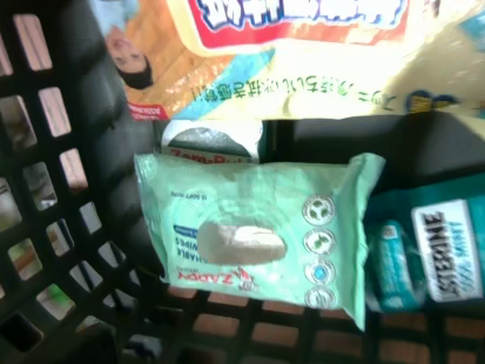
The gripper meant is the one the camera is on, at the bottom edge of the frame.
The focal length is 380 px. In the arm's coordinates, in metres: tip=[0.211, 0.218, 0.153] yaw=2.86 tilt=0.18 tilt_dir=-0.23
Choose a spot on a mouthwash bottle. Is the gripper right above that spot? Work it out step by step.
Mouthwash bottle: at (480, 248)
Going straight down, the gripper lands at: (326, 206)
Error right in the image ≈ 0.073 m
Error up in the image ≈ -0.024 m
Image right, in the arm's axes = (cos(yaw), sin(yaw)) = (cos(2.86), sin(2.86)) = (-0.961, 0.278)
Image up, in the arm's axes = (-sin(yaw), cos(yaw)) = (-0.278, -0.961)
Move = error right * image right + error up * image up = 0.073 * (-0.961, 0.278) + (-0.024) * (-0.278, -0.961) = (-0.063, 0.043) m
Goal = tip + move = (0.211, 0.218) + (-0.063, 0.043) = (0.148, 0.261) m
Length of the move = sqrt((-0.063)^2 + 0.043^2) = 0.076 m
Lined up (within 0.02 m)? 0.076 >= 0.02, so no
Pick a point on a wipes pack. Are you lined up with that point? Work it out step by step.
Wipes pack: at (258, 240)
Going straight down, the gripper lands at: (326, 206)
Error right in the image ≈ -0.030 m
Error up in the image ≈ -0.019 m
Image right, in the arm's axes = (cos(yaw), sin(yaw)) = (cos(2.86), sin(2.86)) = (-0.961, 0.278)
Image up, in the arm's axes = (-sin(yaw), cos(yaw)) = (-0.278, -0.961)
Move = error right * image right + error up * image up = -0.030 * (-0.961, 0.278) + (-0.019) * (-0.278, -0.961) = (0.034, 0.010) m
Goal = tip + move = (0.211, 0.218) + (0.034, 0.010) = (0.245, 0.228) m
Length of the move = sqrt(0.034^2 + 0.010^2) = 0.035 m
Lined up (within 0.02 m)? 0.035 >= 0.02, so no
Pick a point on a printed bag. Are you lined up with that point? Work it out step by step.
Printed bag: at (316, 48)
Going straight down, the gripper lands at: (326, 206)
Error right in the image ≈ -0.008 m
Error up in the image ≈ 0.063 m
Image right, in the arm's axes = (cos(yaw), sin(yaw)) = (cos(2.86), sin(2.86)) = (-0.961, 0.278)
Image up, in the arm's axes = (-sin(yaw), cos(yaw)) = (-0.278, -0.961)
Move = error right * image right + error up * image up = -0.008 * (-0.961, 0.278) + 0.063 * (-0.278, -0.961) = (-0.010, -0.063) m
Goal = tip + move = (0.211, 0.218) + (-0.010, -0.063) = (0.201, 0.155) m
Length of the move = sqrt((-0.010)^2 + (-0.063)^2) = 0.064 m
Lined up (within 0.02 m)? 0.064 >= 0.02, so no
